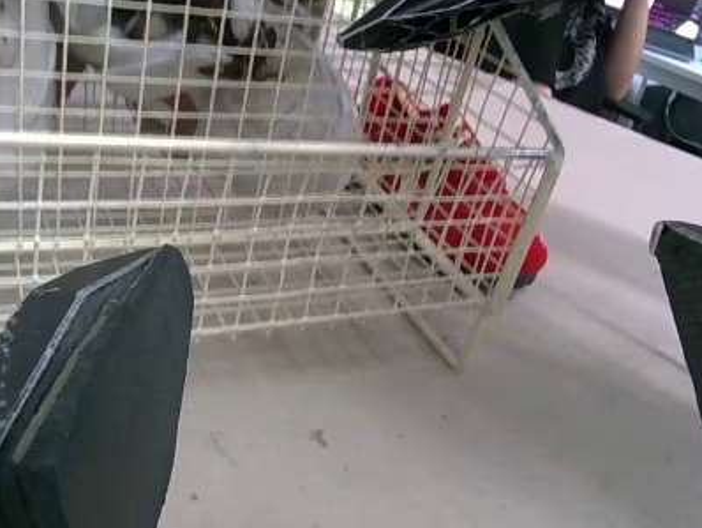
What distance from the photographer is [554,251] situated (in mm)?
427

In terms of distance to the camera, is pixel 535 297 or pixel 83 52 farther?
pixel 535 297

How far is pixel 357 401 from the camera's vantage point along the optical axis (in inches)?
10.80

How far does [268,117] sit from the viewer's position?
0.996ft

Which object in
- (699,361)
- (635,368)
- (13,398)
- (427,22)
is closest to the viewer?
(13,398)

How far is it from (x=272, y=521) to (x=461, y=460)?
0.251ft

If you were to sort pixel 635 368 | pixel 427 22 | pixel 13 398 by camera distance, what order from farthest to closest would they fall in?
pixel 635 368 → pixel 427 22 → pixel 13 398

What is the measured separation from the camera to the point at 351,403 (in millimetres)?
272

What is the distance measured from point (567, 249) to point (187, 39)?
0.27m

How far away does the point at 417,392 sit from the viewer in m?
0.29

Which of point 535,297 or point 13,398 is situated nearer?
point 13,398

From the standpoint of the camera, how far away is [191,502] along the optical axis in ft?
0.71

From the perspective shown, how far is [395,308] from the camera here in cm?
32.9

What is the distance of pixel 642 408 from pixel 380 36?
0.20 meters

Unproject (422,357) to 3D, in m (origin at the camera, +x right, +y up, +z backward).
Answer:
(0.031, -0.040, -0.307)

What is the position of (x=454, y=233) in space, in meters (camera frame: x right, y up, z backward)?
(0.052, 0.015, -0.350)

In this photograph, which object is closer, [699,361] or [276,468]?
[699,361]

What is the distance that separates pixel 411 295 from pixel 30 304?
27.8 centimetres

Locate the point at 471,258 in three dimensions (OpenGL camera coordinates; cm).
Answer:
(6.0, 0.2, -34.9)

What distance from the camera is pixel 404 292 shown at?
1.128 ft

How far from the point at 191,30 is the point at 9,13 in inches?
2.59

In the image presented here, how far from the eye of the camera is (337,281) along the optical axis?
0.33 m

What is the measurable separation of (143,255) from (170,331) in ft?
0.03
